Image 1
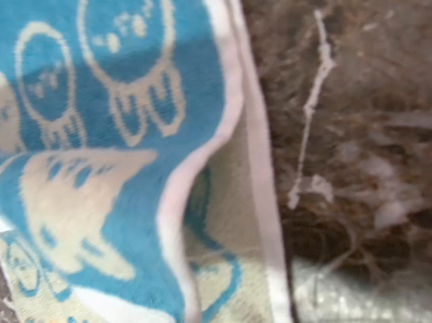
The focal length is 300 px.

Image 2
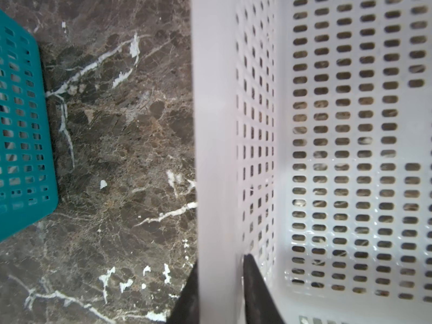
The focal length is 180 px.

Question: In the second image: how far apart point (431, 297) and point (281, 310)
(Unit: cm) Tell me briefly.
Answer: My estimate is 12 cm.

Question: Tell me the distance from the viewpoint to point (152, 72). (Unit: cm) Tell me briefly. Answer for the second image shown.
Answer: Its depth is about 19 cm.

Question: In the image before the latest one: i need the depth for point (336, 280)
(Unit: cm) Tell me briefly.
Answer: Its depth is about 10 cm.

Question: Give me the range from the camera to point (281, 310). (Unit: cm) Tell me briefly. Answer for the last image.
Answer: Point (281, 310) sits about 16 cm away.

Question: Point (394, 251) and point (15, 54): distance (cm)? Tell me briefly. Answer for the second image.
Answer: Approximately 38 cm.

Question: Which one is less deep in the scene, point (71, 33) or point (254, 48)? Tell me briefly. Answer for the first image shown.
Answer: It looks like point (254, 48) is nearer.

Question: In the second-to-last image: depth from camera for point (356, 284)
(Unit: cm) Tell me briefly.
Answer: 10 cm or so.

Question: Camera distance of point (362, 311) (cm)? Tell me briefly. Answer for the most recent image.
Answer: Approximately 14 cm.

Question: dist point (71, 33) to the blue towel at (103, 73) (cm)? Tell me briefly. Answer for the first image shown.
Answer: It's about 2 cm.

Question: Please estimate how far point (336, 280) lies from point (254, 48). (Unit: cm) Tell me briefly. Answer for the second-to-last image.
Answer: approx 7 cm

